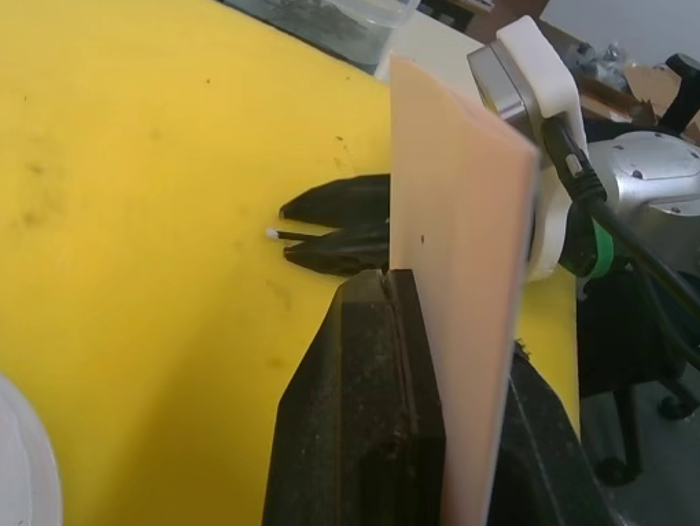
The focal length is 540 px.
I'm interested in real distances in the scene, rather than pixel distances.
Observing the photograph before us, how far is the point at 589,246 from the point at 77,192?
221 mm

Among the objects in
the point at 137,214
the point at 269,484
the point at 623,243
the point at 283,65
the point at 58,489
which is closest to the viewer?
the point at 269,484

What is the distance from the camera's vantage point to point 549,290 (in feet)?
0.938

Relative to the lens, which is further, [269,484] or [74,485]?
[74,485]

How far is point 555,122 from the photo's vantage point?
175 millimetres

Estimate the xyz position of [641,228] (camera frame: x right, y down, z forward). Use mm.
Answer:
(134, -16, 246)

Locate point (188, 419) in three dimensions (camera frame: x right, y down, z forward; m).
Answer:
(-0.051, 0.049, 0.172)

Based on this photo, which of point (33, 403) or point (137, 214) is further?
point (137, 214)

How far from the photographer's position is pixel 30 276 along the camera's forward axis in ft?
0.614

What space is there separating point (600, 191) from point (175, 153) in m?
0.187

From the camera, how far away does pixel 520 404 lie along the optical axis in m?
0.065

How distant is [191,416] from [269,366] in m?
0.034

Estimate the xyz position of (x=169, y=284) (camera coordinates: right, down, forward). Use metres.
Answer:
(-0.068, 0.008, 0.205)

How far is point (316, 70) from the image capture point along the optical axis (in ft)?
1.211

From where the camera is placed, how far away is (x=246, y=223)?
0.794ft

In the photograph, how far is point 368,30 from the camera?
1.285 ft

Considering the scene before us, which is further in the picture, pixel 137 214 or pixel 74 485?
pixel 137 214

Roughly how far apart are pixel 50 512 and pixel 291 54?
0.317 meters

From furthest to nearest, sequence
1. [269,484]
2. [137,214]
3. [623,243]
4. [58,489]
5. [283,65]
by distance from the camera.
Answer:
[283,65] → [137,214] → [623,243] → [58,489] → [269,484]

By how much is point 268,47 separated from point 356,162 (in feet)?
0.415

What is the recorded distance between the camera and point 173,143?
0.261 metres

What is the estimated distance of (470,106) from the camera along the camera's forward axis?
61mm

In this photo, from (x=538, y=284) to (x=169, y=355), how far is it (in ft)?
0.626
